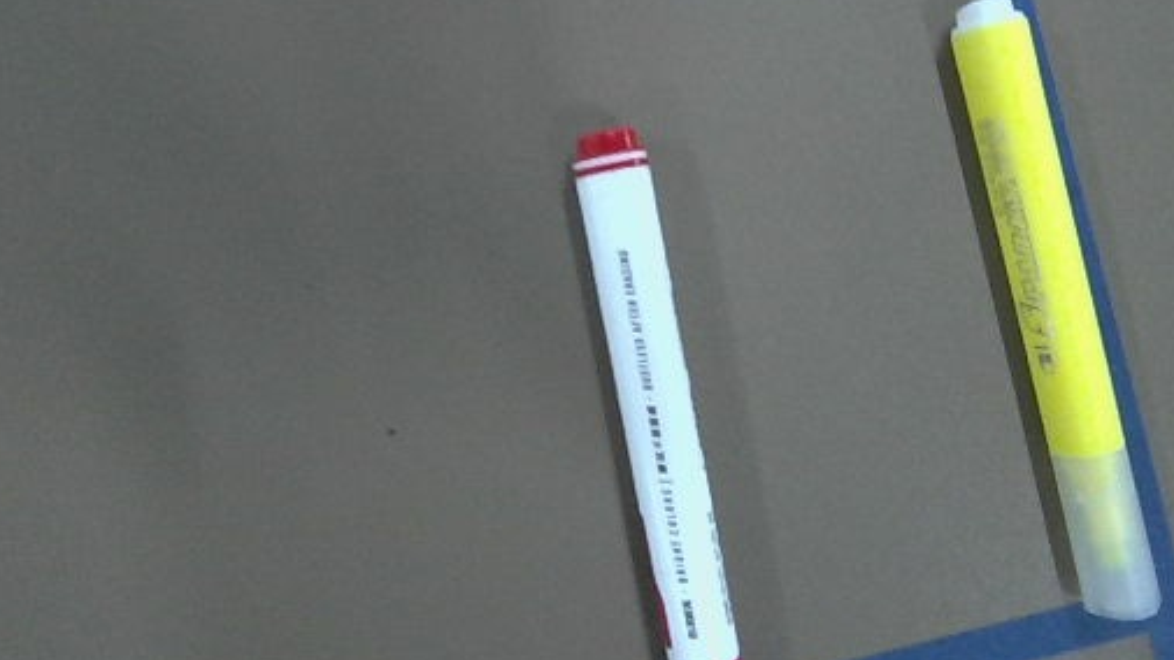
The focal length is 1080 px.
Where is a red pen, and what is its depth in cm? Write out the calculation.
Position in the image: (614, 180)
Opposite edges: (633, 466), (700, 454)
Span in the image = √((700 − 633)² + (466 − 454)²) = 68 px
Real span ≈ 1.5 cm
Distance from the camera = focal length × real span ÷ span in the image = 1080 × 1.5 ÷ 68 = 23.8 cm
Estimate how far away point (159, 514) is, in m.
0.24
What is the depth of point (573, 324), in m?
0.24
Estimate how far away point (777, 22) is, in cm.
24.4
